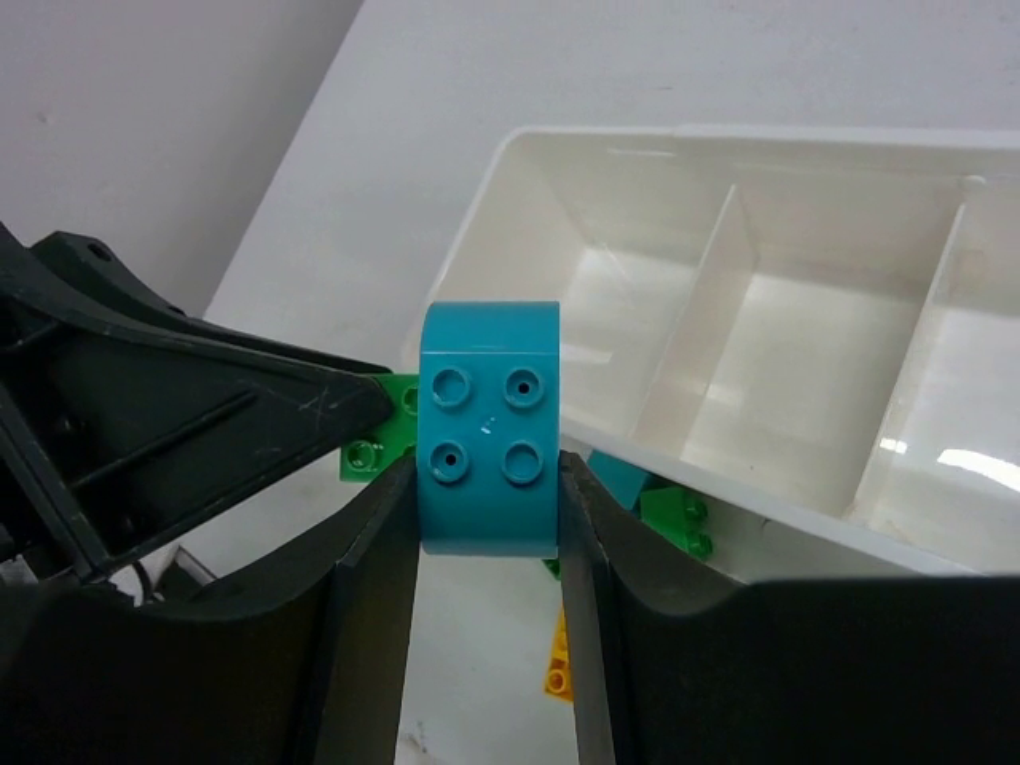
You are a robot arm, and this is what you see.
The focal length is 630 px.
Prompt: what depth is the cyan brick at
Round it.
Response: around 14 cm

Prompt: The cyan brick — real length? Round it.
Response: around 6 cm

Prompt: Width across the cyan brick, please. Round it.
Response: around 3 cm

